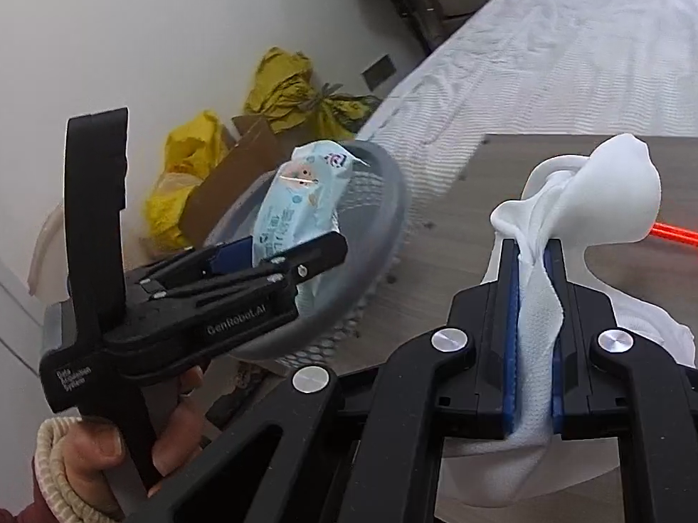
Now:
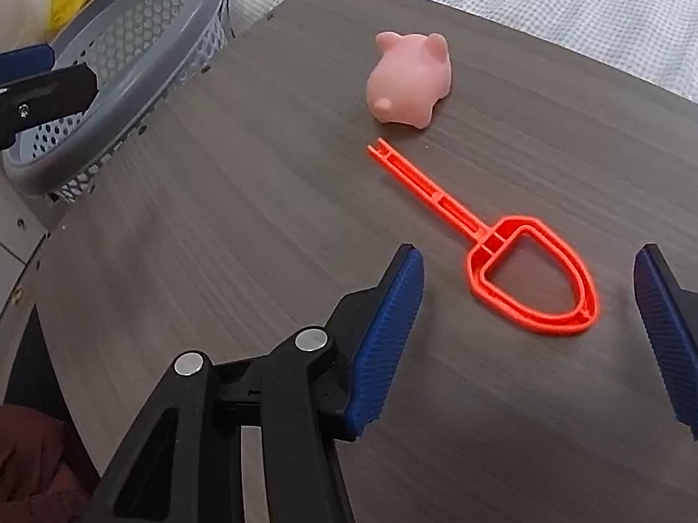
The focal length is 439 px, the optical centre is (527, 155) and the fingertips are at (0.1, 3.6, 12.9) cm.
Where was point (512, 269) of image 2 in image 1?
out of view
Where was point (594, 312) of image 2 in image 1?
out of view
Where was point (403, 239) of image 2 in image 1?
[660, 267]
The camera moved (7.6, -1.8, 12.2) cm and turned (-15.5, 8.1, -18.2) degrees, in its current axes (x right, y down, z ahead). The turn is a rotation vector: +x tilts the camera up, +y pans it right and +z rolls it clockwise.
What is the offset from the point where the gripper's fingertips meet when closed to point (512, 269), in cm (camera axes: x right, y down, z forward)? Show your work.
Match in image 1: out of view, so can't triangulate
Depth ≈ 14.8 cm
Right of the camera = (x − centre x) × depth ÷ focal length = (512 − 527) × 14.8 ÷ 439 = -0.5 cm
Down from the camera = (y − centre y) × depth ÷ focal length = (269 − 155) × 14.8 ÷ 439 = 3.8 cm
Offset = (right, down, depth) − fingertips = (-0.5, 3.8, 14.8) − (0.1, 3.6, 12.9) = (-0.6, 0.2, 1.9) cm
Between the fingers? no
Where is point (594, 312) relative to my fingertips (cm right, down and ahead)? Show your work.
Match in image 1: out of view, so can't triangulate
Depth ≈ 13.6 cm
Right of the camera ≈ 2.2 cm
Down from the camera ≈ 5.1 cm
Offset = (right, down, depth) − fingertips = (2.2, 5.1, 13.6) − (0.1, 3.6, 12.9) = (2.1, 1.5, 0.7) cm
Between the fingers? maybe
